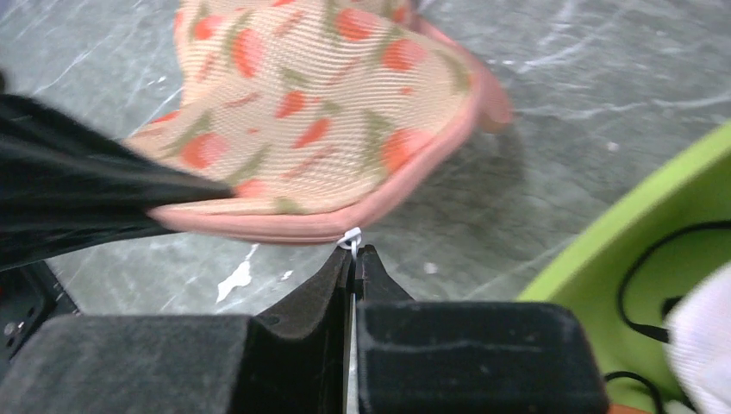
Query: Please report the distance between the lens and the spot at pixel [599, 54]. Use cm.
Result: About 23.1 centimeters.
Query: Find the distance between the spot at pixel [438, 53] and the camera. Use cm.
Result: It's roughly 17.7 centimeters from the lens.
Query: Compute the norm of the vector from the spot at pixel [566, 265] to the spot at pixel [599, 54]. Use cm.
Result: 15.9 centimeters or so.
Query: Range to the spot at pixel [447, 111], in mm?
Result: Depth: 151 millimeters.
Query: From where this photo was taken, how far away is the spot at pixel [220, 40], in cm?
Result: That's 21.7 centimeters.
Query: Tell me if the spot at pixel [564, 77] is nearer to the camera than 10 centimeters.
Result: no
